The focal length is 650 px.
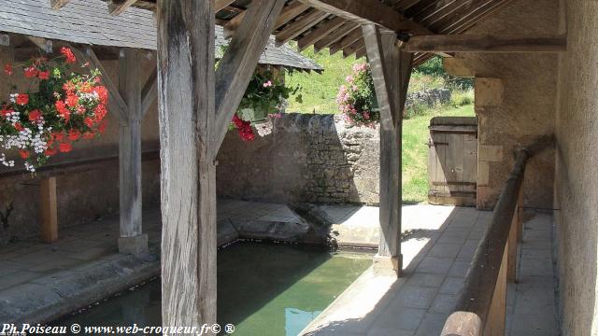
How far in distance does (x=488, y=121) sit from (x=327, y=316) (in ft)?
15.9

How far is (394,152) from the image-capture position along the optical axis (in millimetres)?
5977

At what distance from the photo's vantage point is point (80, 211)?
28.4 ft

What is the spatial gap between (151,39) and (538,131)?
518cm

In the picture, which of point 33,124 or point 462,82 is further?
point 462,82

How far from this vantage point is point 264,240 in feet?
29.0

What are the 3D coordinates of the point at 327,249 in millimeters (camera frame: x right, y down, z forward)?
(365, 1048, 8383)

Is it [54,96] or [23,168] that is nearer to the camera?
[54,96]

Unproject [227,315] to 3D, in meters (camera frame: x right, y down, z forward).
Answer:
(-0.65, 1.35, 5.96)

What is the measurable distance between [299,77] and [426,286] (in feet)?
49.0

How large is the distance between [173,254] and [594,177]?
1.62 metres

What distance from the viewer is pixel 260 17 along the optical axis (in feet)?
9.68

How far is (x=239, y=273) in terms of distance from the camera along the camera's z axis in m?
7.45

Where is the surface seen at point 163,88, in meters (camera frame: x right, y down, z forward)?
(-0.53, -0.32, 2.58)

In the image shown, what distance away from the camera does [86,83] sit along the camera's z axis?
5547 millimetres

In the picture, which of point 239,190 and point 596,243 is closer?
point 596,243

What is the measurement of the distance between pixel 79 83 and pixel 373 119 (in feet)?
12.8

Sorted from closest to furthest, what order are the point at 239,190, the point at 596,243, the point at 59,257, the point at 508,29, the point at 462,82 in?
1. the point at 596,243
2. the point at 59,257
3. the point at 508,29
4. the point at 239,190
5. the point at 462,82

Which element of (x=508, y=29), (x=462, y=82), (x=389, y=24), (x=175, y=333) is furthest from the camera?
(x=462, y=82)

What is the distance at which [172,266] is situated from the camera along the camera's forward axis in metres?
2.67

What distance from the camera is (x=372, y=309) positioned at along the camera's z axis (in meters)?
5.33

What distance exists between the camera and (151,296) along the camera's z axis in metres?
6.50

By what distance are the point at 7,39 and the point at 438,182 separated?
636 centimetres
